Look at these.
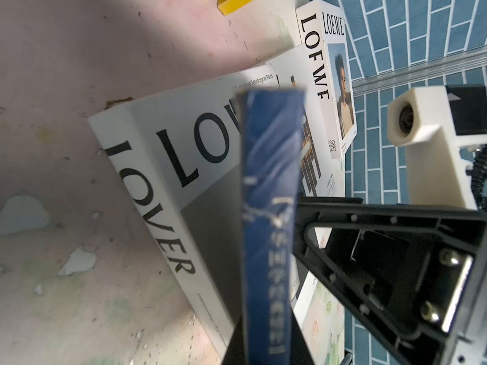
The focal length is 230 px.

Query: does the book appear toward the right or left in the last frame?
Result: right
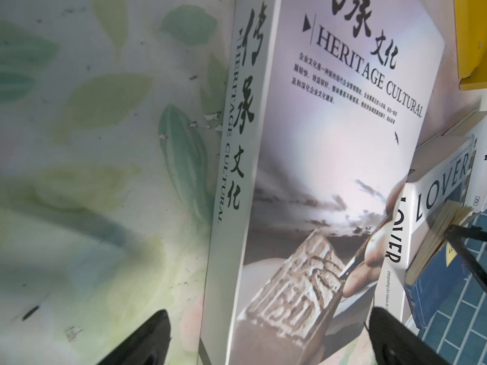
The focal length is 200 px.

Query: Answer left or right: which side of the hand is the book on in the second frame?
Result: right
